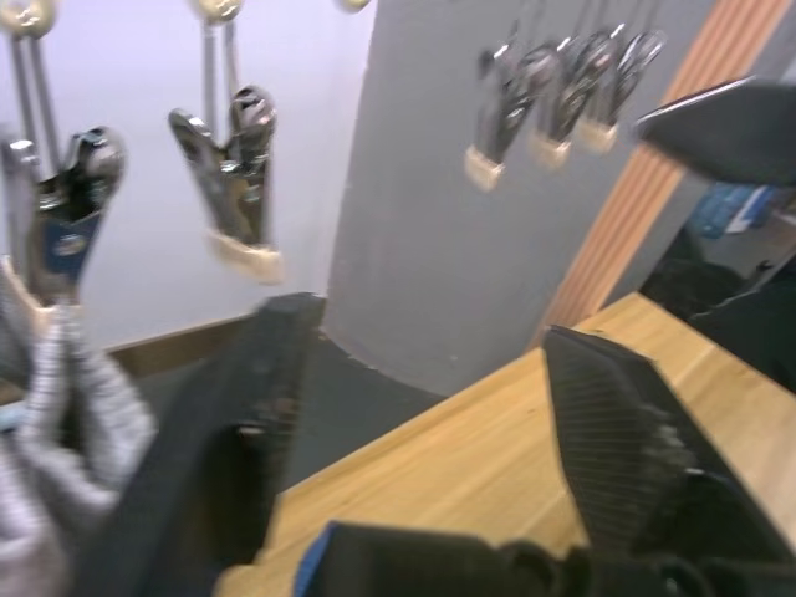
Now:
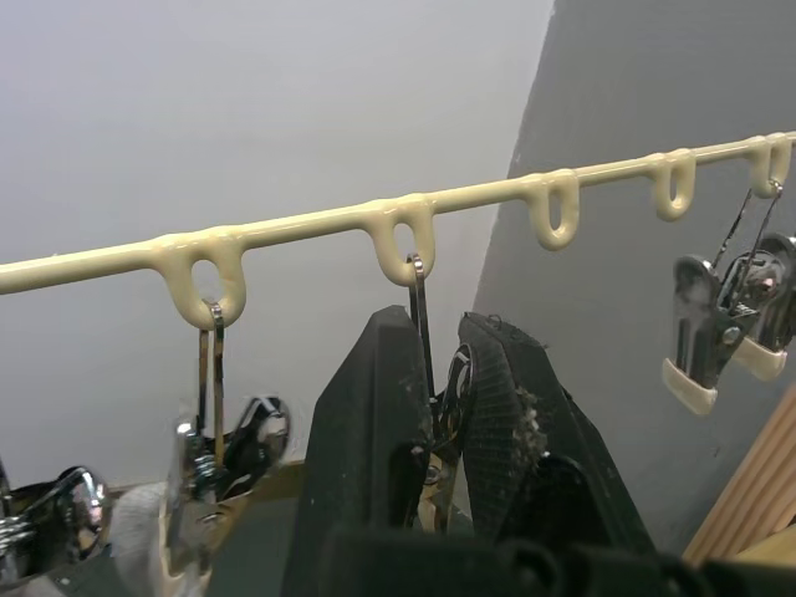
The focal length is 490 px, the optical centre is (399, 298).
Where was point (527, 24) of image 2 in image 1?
out of view
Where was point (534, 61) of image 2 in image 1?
out of view
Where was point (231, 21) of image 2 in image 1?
out of view
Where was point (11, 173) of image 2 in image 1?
out of view
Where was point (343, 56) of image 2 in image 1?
out of view
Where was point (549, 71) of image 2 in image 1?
out of view
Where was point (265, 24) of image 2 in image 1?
out of view
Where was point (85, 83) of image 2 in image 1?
out of view
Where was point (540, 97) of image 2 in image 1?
out of view
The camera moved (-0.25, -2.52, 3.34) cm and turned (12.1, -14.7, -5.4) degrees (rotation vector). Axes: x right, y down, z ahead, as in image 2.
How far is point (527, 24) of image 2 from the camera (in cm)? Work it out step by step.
Same point in image 1: out of view, so can't triangulate
Estimated depth: about 81.0 cm
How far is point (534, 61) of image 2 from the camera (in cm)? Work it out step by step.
Same point in image 1: out of view, so can't triangulate
Estimated depth: about 84.6 cm
